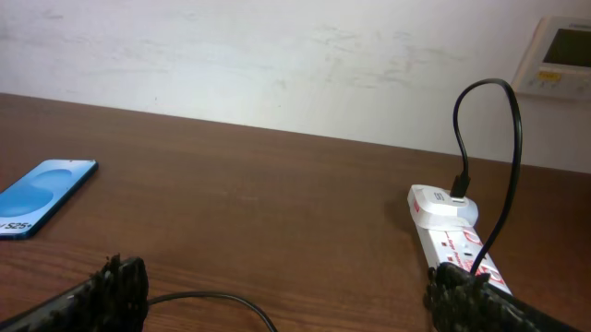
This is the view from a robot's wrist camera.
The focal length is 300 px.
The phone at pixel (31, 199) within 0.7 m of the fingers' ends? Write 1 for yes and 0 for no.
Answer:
1
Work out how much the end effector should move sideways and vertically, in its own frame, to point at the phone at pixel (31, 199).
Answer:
0.313 m to the left / 0.113 m down
